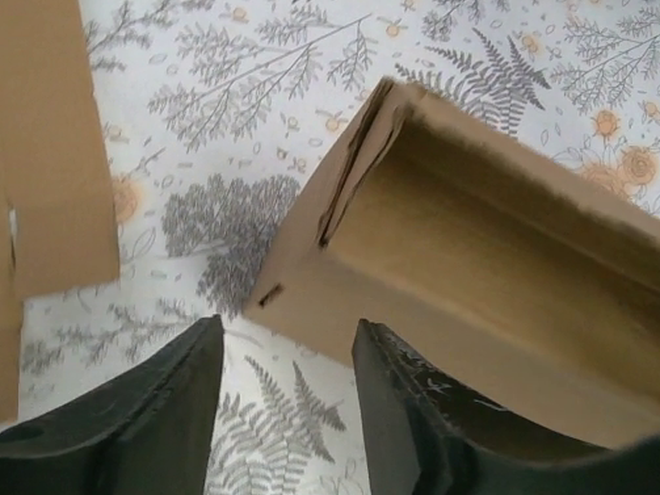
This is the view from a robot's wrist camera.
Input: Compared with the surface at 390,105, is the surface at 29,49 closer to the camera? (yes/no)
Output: no
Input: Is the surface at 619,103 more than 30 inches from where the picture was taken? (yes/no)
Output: no
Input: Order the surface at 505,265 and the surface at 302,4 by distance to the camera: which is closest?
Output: the surface at 505,265
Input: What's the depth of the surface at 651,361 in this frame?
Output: approximately 7.9 inches
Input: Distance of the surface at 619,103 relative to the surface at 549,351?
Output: approximately 12.6 inches
